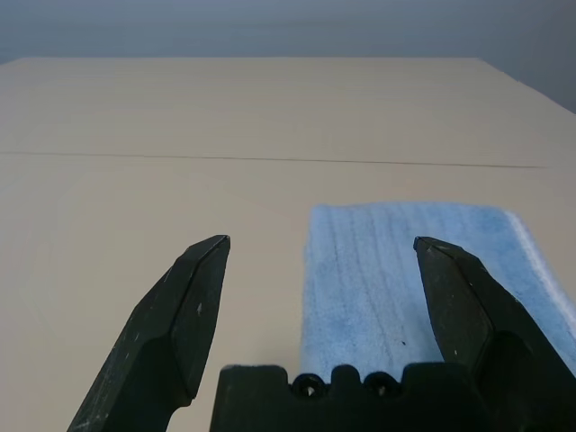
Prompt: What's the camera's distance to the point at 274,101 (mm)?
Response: 598

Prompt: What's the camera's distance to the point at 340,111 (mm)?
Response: 547

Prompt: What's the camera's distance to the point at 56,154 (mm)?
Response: 444

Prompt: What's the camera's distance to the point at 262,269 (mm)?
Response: 258

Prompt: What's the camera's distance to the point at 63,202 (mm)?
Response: 344

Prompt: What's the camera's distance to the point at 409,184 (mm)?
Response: 354

